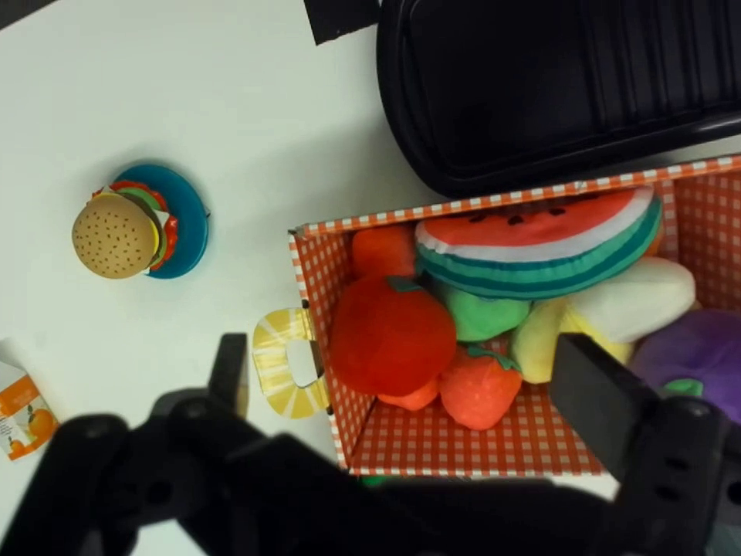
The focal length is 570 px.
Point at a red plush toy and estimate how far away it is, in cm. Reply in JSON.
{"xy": [395, 340], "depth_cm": 33.8}
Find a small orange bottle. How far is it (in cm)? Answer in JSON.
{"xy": [3, 403], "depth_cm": 55.8}
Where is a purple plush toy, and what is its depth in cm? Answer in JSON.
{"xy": [729, 366], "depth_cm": 29.6}
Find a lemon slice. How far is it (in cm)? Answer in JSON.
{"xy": [284, 371], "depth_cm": 37.2}
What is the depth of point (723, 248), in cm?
33.3
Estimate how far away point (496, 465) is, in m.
0.368
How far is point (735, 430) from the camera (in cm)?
11.5
